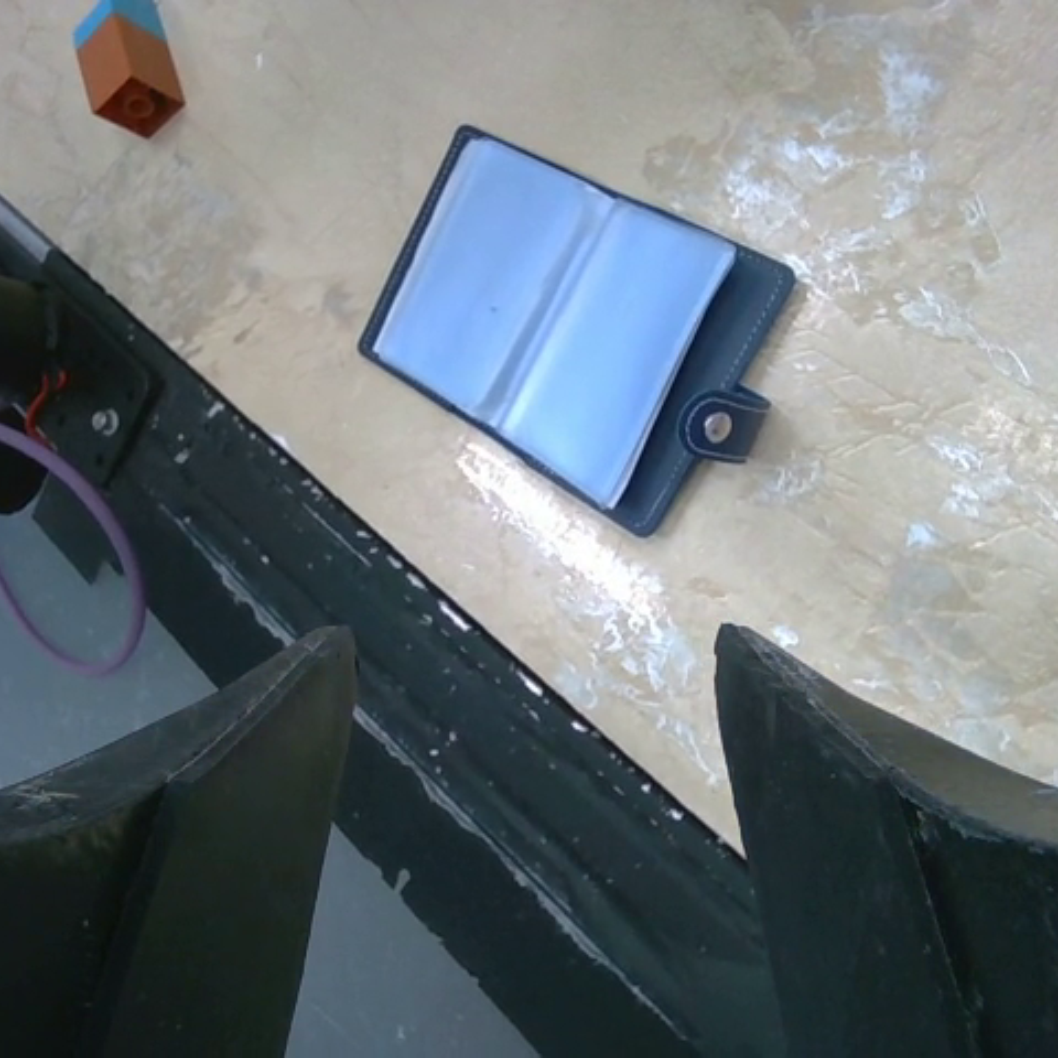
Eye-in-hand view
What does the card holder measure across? From the image, the width of the card holder is estimated at 10.0 cm.
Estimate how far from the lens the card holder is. The camera sees the card holder at a depth of 31.0 cm.
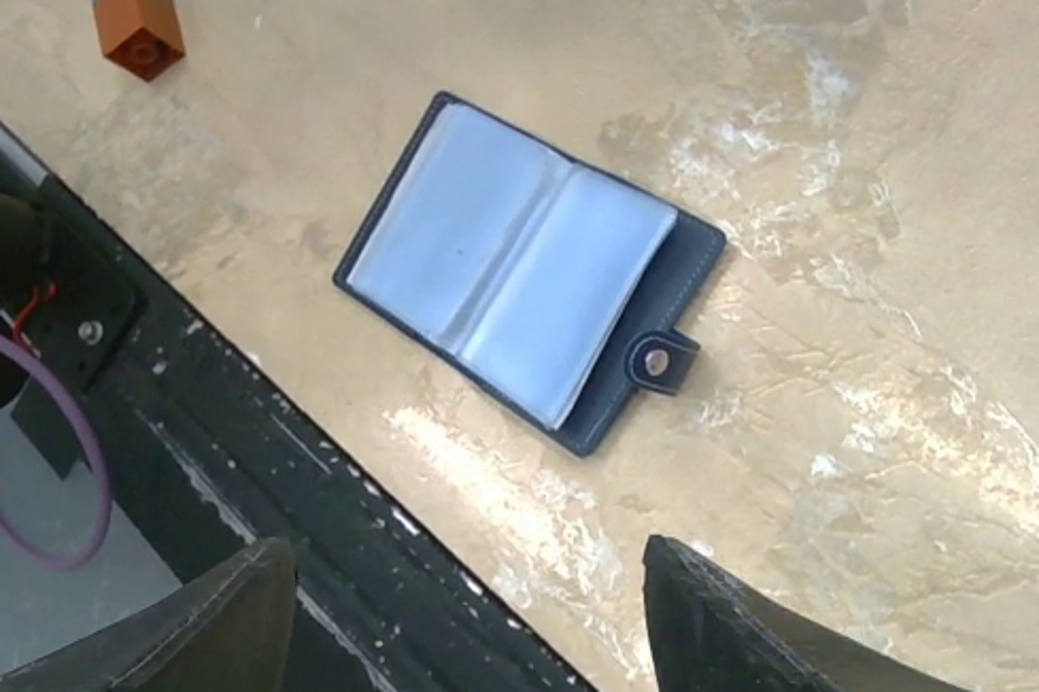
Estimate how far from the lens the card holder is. The camera sees the card holder at a depth of 35.0 cm.
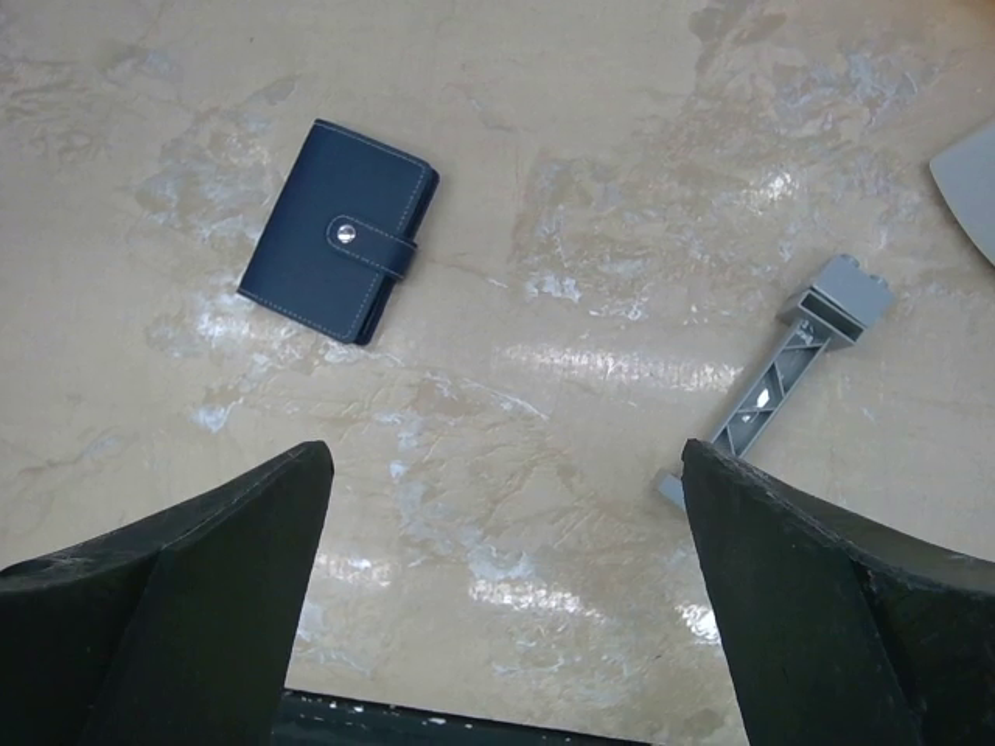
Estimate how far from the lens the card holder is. The camera sees the card holder at a depth of 31.3 cm.
